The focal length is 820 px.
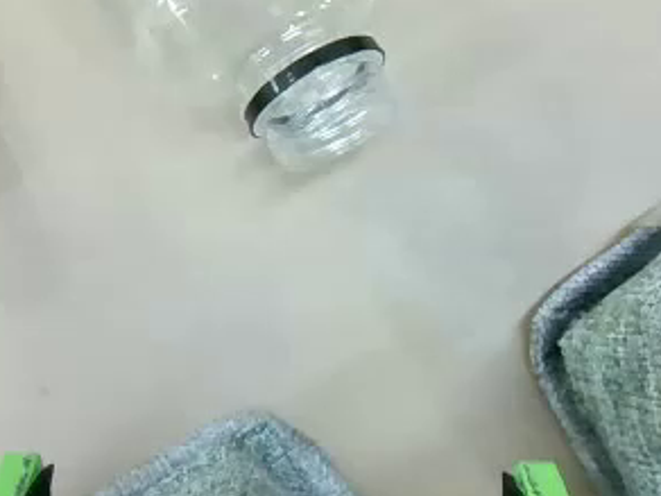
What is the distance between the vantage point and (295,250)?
249mm

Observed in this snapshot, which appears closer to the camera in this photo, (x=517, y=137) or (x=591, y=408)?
(x=591, y=408)

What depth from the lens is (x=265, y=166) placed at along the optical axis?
0.829ft

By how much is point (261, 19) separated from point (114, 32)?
49 millimetres

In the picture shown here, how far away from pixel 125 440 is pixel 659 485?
0.511ft

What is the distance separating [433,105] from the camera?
0.833 feet

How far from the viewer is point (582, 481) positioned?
238 millimetres

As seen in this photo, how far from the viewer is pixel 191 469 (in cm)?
22.8

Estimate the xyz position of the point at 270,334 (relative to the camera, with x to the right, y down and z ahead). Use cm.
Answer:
(-1.8, 2.6, 24.6)

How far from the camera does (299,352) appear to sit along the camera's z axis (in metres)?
0.245

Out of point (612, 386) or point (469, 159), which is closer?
point (612, 386)

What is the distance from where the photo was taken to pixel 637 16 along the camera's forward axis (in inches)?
10.11

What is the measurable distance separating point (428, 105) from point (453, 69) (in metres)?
0.015

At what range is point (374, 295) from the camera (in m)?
0.247

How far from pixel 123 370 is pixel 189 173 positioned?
65mm

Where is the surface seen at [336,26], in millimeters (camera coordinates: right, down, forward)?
(3, -71, 257)

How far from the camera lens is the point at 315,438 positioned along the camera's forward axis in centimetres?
24.2

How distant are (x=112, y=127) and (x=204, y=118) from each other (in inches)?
1.20

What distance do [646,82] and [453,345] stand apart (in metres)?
0.107

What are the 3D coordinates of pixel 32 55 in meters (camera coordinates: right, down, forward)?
(-0.099, -0.066, 0.260)

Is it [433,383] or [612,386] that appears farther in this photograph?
[433,383]
